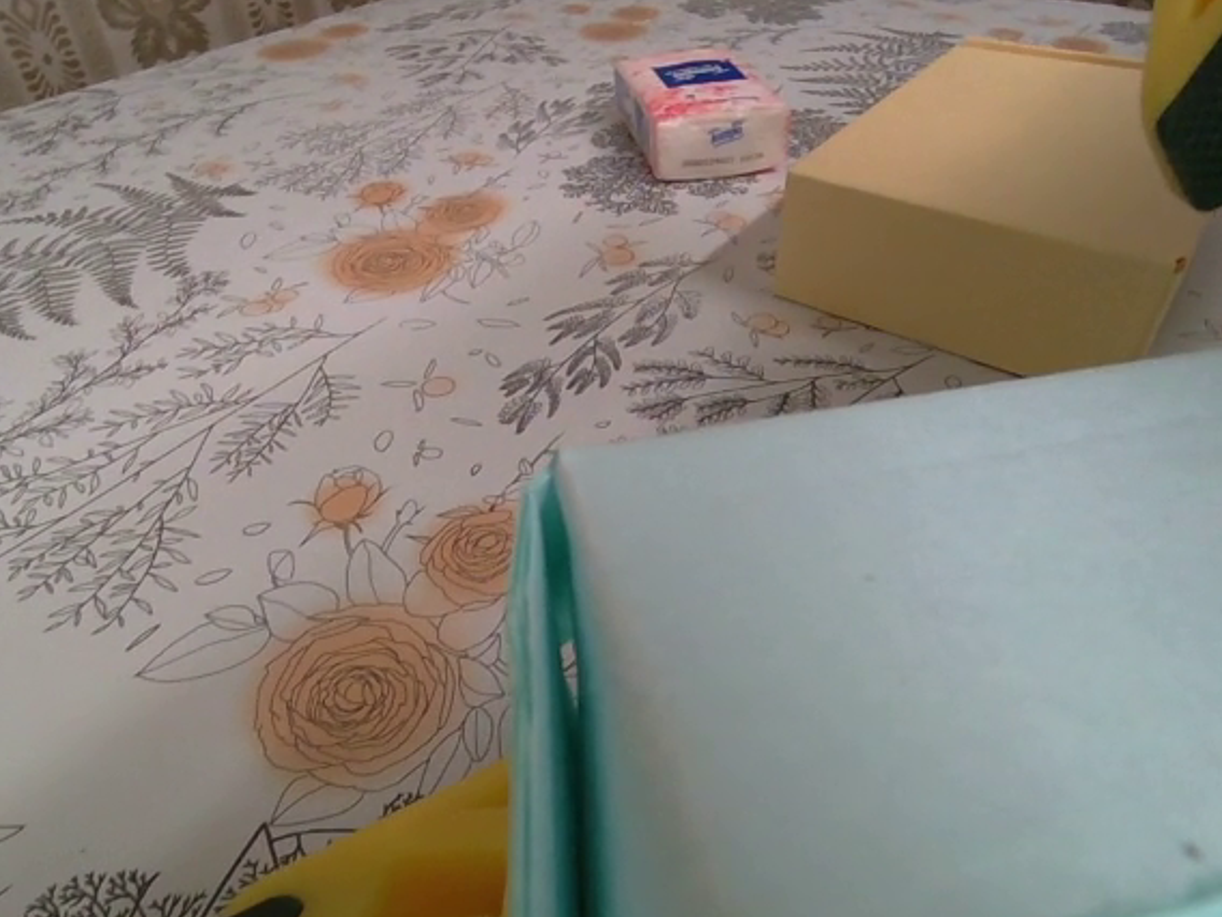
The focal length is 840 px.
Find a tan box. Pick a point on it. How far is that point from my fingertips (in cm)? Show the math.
Where the fingertips would meet: pixel (600, 801), depth ≈ 9.4 cm
Tan box: pixel (986, 192), depth ≈ 22.5 cm
Ahead = object depth - fingertip depth = 22.5 - 9.4 = 13.1 cm
Right of the fingertips ≈ 10.7 cm
Down from the fingertips ≈ -11.6 cm
Straight-line distance = sqrt(ahead^2 + right^2 + down^2) = sqrt(13.1^2 + 10.7^2 + (-11.6)^2) = 20.5 cm
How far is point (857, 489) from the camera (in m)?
0.061
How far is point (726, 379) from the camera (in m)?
0.234
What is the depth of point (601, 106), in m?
0.394
